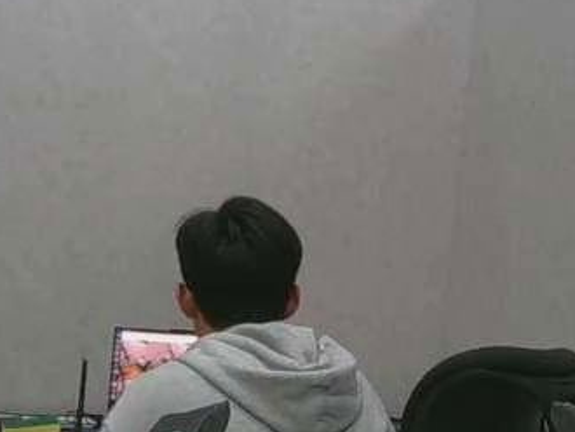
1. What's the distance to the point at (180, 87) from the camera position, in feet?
The point at (180, 87) sits about 6.3 feet away.
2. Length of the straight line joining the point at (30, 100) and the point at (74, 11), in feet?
About 0.9 feet, straight-line.
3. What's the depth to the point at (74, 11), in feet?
It's about 6.2 feet away.
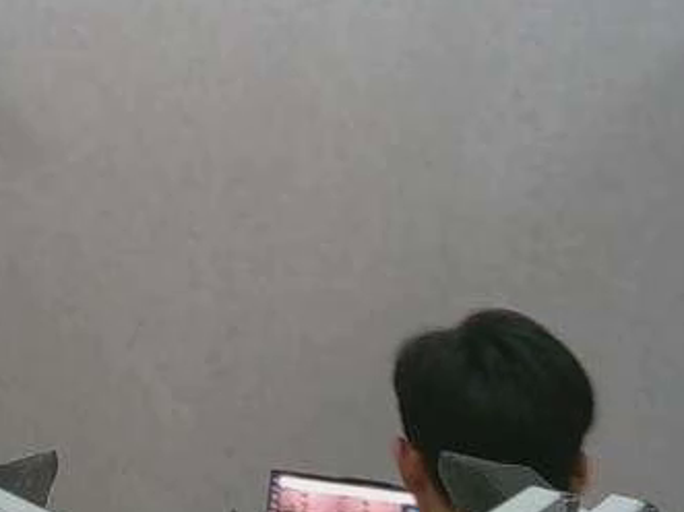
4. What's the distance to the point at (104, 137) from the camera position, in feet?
The point at (104, 137) sits about 5.5 feet away.
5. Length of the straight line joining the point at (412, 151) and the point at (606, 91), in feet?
About 1.4 feet, straight-line.
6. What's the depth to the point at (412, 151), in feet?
It's about 5.7 feet away.
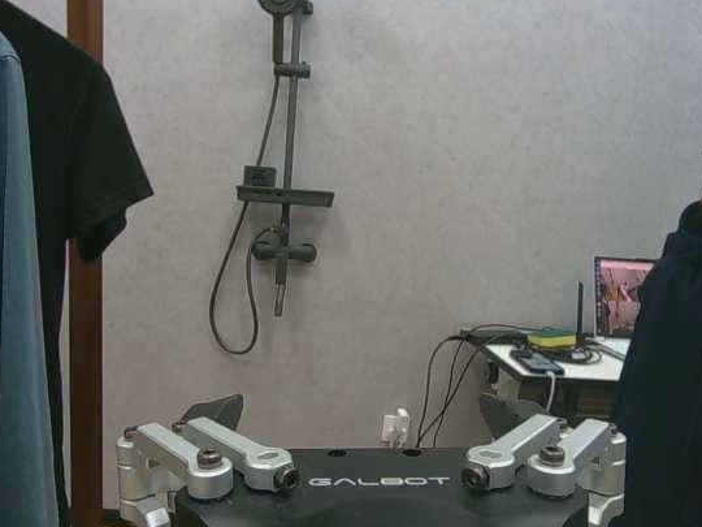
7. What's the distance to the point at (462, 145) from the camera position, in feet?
The point at (462, 145) sits about 5.3 feet away.
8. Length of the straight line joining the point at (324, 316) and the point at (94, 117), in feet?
About 3.7 feet, straight-line.
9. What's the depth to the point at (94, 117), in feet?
It's about 1.9 feet away.
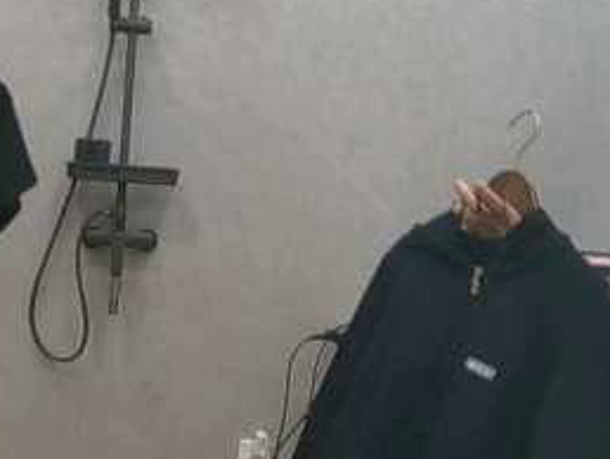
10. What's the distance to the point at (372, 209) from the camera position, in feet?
The point at (372, 209) sits about 8.2 feet away.
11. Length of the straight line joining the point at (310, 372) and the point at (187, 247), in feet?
About 1.5 feet, straight-line.
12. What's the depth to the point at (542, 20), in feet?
It's about 8.4 feet away.
